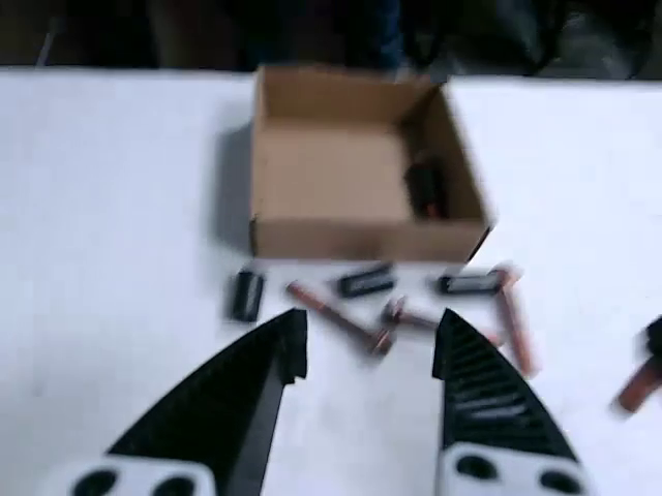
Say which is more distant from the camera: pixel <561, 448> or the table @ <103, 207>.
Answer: the table @ <103, 207>
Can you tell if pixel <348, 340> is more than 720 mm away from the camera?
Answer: no
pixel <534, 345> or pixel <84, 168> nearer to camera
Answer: pixel <534, 345>
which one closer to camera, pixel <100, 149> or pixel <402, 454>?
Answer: pixel <402, 454>
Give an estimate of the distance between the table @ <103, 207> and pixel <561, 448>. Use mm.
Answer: 327 mm
